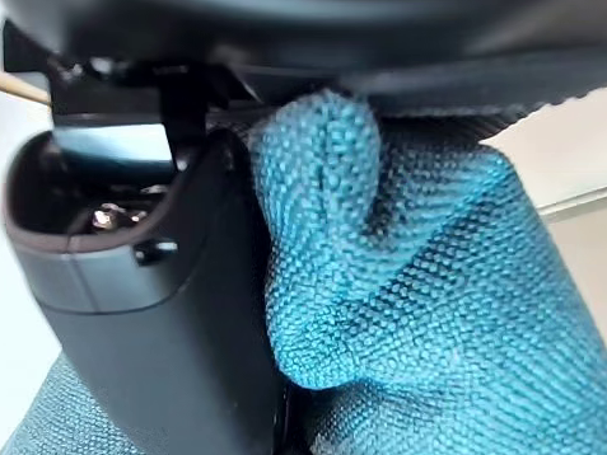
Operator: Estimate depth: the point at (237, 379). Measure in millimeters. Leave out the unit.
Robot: 62
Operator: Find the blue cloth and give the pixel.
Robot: (435, 322)
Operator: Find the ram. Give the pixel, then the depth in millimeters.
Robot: not in view
